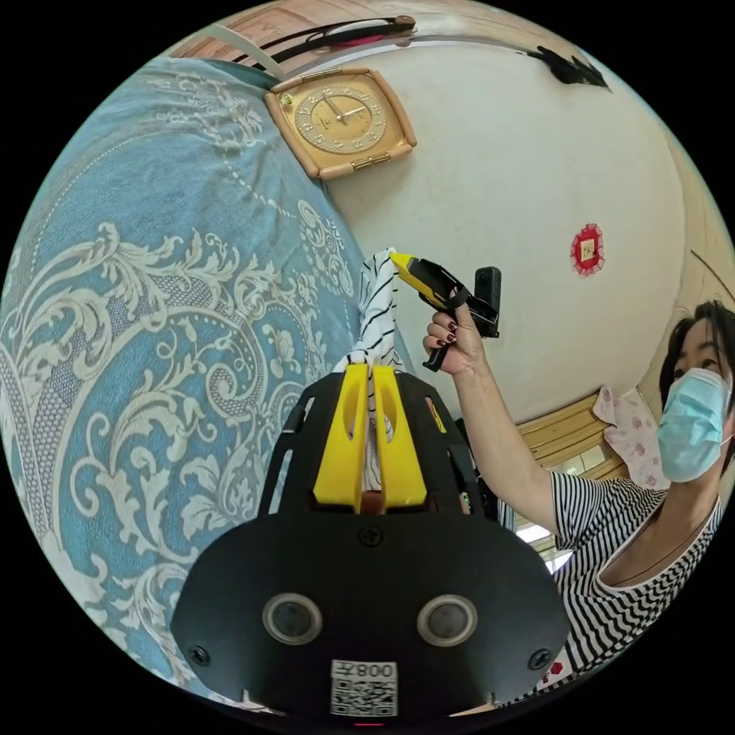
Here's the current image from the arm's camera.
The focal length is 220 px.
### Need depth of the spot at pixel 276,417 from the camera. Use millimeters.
In camera coordinates, the spot at pixel 276,417 has a depth of 208 mm.

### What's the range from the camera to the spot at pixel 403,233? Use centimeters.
Seen from the camera, the spot at pixel 403,233 lies at a depth of 79.9 cm.

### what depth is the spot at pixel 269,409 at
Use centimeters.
The depth of the spot at pixel 269,409 is 20.2 cm.

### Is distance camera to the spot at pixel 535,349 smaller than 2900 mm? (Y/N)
Y

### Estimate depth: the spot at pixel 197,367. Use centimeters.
The spot at pixel 197,367 has a depth from the camera of 13.8 cm.

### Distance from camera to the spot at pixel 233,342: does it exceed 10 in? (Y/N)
N

